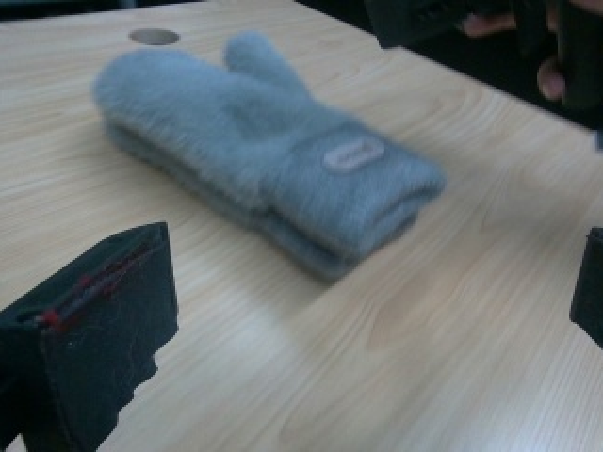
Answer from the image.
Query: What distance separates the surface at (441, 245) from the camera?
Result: 10.1 inches
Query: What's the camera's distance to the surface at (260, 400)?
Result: 6.9 inches
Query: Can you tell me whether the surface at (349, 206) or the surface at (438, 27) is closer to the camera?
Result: the surface at (438, 27)
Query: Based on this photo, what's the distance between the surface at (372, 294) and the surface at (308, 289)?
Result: 1.4 inches
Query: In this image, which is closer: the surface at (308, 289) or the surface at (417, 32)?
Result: the surface at (417, 32)
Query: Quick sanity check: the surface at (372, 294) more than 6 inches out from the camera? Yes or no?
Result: yes
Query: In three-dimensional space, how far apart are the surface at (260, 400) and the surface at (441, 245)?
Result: 5.8 inches
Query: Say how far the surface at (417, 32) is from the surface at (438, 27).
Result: 0.4 inches
